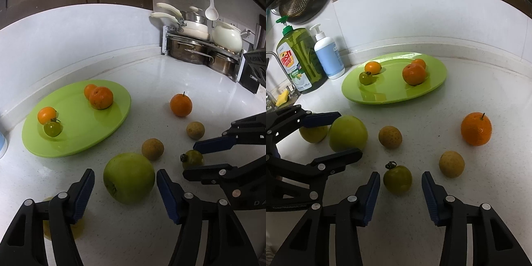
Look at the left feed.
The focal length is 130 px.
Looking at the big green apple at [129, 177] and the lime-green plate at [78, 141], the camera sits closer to the big green apple.
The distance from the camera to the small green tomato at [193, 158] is 5.1 in.
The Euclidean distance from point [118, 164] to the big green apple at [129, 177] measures 0.6 in.
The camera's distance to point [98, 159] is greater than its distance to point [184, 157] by 1.0 in.
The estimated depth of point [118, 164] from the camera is 4.0 in.
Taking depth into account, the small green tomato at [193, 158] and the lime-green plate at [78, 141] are 5.9 in apart.
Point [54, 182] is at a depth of 5.2 in.
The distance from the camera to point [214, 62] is 17.3 in.
